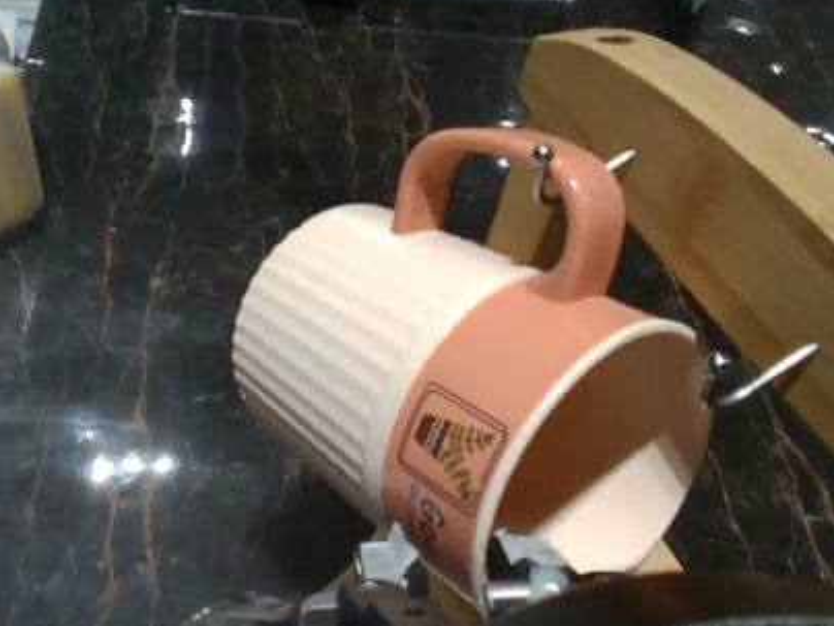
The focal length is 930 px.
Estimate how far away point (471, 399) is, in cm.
18.8
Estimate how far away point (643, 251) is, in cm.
50.3
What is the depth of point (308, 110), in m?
0.562
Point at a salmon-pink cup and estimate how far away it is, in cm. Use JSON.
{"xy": [482, 395], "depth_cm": 18.7}
